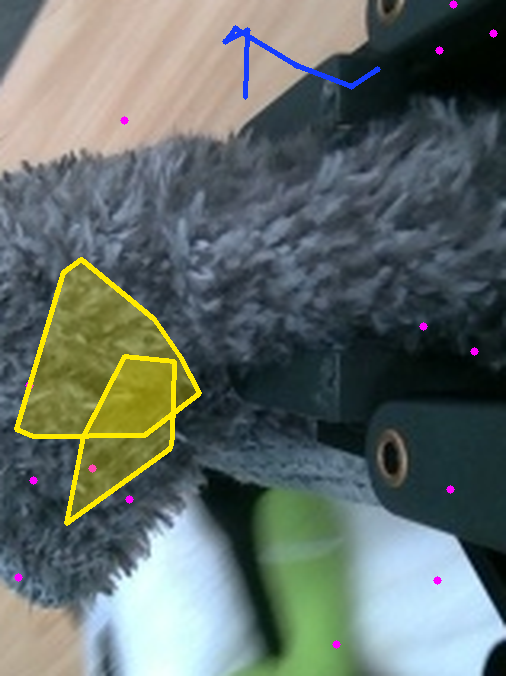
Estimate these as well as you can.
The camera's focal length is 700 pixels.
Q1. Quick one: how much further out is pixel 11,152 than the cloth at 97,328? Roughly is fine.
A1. 31 centimetres

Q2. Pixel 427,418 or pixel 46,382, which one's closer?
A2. pixel 427,418

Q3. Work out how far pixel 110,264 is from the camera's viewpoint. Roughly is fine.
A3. 8 centimetres

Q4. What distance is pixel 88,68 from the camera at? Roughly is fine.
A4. 36 centimetres

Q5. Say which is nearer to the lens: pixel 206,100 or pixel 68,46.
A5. pixel 206,100

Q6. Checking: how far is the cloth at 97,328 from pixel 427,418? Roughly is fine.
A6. 4 centimetres

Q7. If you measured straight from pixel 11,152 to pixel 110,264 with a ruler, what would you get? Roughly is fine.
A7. 34 centimetres

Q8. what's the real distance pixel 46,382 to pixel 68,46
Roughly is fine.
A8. 33 centimetres

